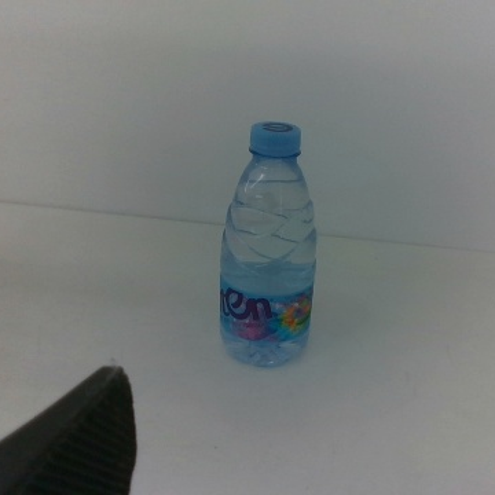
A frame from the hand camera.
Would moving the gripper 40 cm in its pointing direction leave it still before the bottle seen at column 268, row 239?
Nope

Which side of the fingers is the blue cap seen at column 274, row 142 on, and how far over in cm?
left by 1.8

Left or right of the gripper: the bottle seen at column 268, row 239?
left

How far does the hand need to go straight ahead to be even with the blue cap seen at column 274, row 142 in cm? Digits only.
27.7

